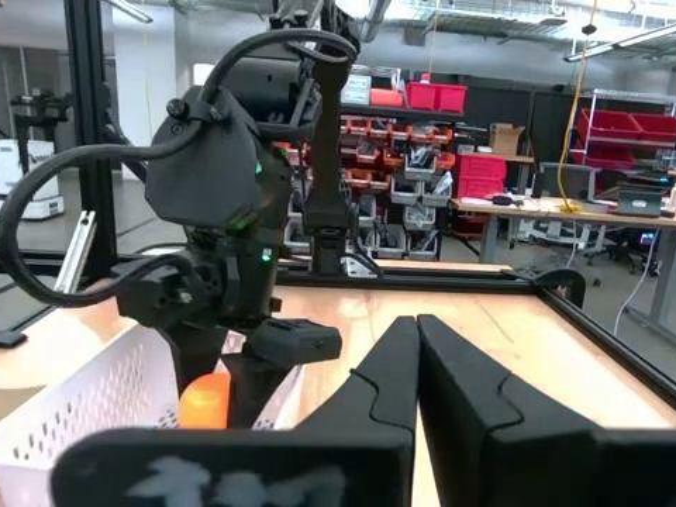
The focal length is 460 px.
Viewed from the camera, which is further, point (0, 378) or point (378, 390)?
point (0, 378)

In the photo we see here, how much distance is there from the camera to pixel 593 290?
3209 millimetres

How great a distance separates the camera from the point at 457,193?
2.37 m

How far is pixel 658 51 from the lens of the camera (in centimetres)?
431.9

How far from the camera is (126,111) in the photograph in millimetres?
4800

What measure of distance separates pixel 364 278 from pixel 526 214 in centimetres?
166.9

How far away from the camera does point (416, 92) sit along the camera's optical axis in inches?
84.86

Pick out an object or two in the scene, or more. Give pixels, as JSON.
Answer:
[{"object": "tupperware", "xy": [88, 410]}]

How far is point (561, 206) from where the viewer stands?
2.31m

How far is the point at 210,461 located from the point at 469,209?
2.27m

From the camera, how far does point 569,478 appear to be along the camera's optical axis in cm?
3.8

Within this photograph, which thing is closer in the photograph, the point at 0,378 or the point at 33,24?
the point at 0,378

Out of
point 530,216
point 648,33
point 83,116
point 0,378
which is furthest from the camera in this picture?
point 648,33

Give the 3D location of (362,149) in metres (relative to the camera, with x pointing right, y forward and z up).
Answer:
(0.126, 2.248, 0.510)

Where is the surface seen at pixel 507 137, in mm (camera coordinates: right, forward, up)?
(1330, 3479, 908)

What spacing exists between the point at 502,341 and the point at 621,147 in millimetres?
3642

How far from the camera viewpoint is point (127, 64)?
4.73m

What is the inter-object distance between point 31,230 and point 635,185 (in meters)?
4.15
